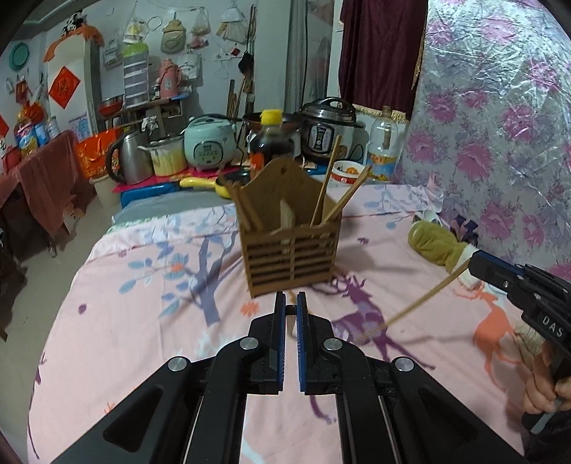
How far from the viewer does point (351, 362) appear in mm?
68

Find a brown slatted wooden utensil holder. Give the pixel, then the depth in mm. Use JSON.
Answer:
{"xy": [292, 245], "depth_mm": 327}

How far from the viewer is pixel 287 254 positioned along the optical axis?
13.11 inches

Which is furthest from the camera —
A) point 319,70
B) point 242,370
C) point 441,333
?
point 319,70

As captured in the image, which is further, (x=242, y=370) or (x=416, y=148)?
(x=416, y=148)

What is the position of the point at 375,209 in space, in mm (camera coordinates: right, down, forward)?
(248, -63, 600)

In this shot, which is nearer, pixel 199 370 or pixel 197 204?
pixel 199 370

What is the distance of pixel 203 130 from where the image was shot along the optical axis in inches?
30.81

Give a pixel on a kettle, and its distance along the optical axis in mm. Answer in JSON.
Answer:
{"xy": [129, 157], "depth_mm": 760}

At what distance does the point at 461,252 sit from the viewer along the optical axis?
35.7cm

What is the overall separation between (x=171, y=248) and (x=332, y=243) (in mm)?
338

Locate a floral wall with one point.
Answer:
(515, 117)

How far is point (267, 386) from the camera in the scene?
2.54 inches

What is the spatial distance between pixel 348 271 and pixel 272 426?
287 mm

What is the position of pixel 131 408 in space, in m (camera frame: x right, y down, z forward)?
(-0.047, 0.052, 0.042)

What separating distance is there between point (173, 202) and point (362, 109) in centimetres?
89.6

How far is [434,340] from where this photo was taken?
10.44 inches

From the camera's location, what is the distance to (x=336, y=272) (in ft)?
1.327

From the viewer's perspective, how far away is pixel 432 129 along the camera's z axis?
1.893ft

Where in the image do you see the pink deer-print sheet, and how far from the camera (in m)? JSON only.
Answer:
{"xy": [140, 323], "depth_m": 0.289}

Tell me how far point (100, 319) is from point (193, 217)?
1.092ft

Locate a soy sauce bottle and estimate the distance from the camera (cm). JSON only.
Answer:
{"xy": [269, 142], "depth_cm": 34.0}
